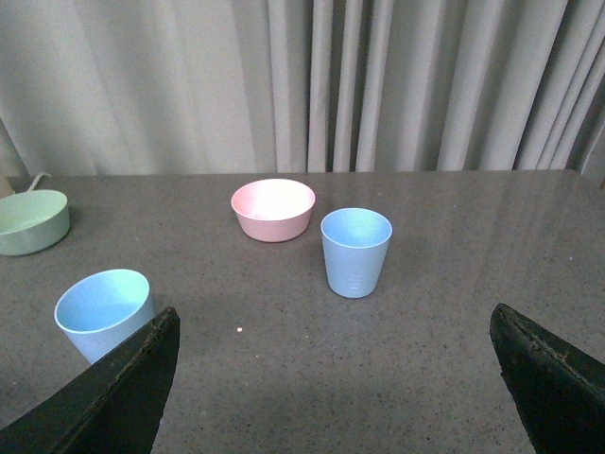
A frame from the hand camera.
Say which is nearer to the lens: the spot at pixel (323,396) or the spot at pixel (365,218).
The spot at pixel (323,396)
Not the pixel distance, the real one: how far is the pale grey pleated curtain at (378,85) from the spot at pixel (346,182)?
0.171 meters
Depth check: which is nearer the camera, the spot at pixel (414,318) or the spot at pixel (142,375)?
The spot at pixel (142,375)
